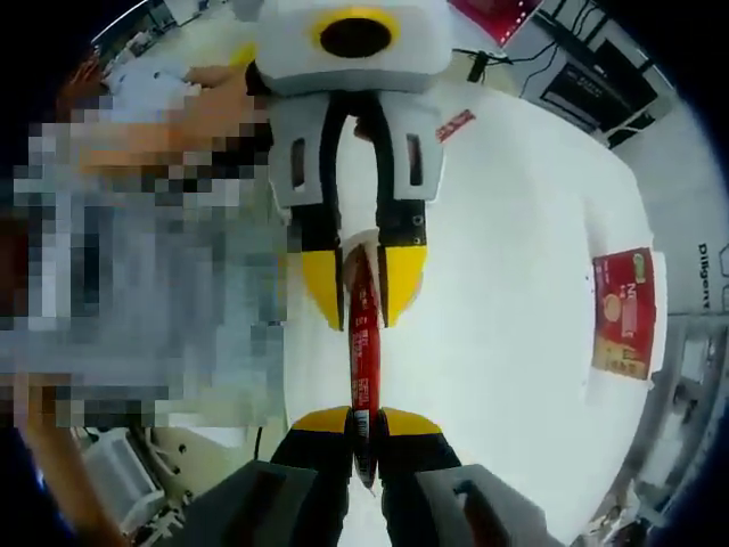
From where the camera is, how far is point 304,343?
335mm

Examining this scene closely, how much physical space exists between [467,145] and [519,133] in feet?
0.553

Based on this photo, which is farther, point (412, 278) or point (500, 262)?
point (500, 262)

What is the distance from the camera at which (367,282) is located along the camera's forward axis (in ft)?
0.441

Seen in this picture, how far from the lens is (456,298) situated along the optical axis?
1.120 feet

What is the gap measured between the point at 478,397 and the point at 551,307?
8.34 inches

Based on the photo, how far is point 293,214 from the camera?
10.5cm

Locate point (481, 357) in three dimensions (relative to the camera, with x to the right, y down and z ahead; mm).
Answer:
(180, 96, 339)

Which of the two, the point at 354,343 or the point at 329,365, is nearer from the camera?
the point at 354,343

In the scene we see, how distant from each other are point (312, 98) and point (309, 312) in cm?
28.8

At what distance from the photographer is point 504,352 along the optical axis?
1.115 ft

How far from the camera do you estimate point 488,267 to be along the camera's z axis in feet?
1.127

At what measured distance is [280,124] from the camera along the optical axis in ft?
0.277

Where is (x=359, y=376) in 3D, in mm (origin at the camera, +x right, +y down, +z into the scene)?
(-3, 39, 113)

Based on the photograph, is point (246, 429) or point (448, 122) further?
point (246, 429)

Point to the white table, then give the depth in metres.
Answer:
(513, 285), 0.343 metres

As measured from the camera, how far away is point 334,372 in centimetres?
33.4

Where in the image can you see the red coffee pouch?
[362, 342]
